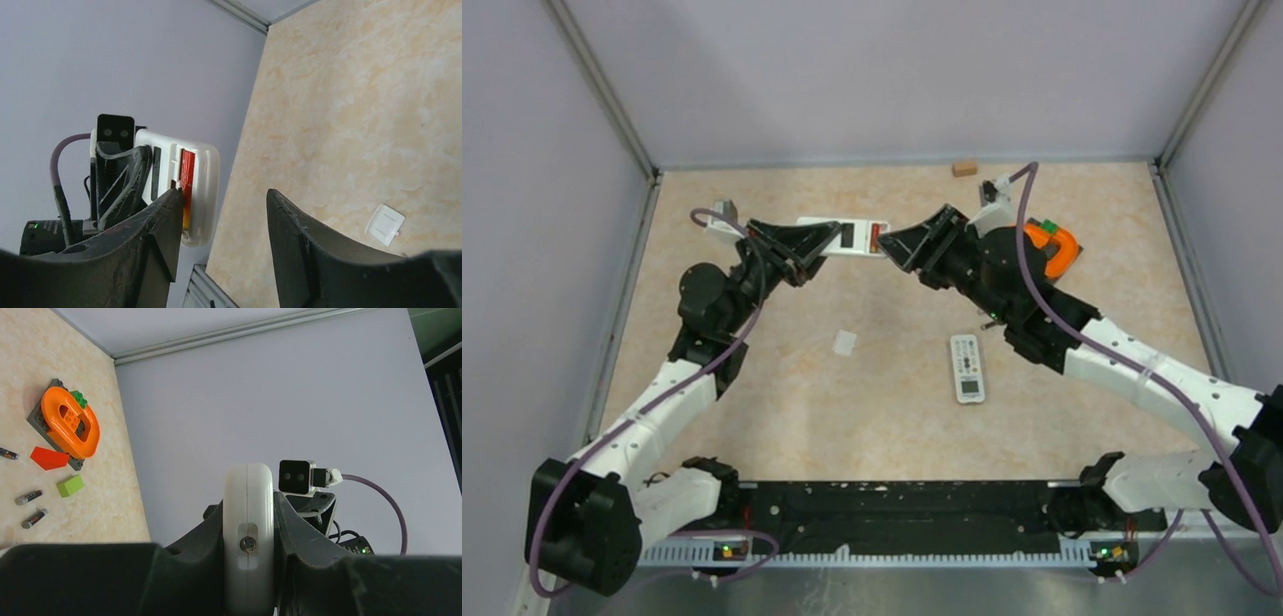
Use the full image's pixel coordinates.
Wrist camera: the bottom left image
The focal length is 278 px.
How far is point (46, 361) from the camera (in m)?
0.51
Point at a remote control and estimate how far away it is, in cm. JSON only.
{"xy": [248, 527], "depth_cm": 8.7}
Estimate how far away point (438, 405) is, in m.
2.40
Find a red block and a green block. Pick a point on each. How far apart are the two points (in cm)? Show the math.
Red block: pixel (49, 457), depth ≈ 44.6 cm
Green block: pixel (72, 486), depth ≈ 48.8 cm
Difference in the image plane ≈ 5.0 cm
Depth difference = 48.8 − 44.6 = 4.2 cm
Distance = √(difference in the image plane² + depth difference²) = √(5.0² + 4.2²) = 6.5 cm
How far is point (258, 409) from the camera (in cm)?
85.9
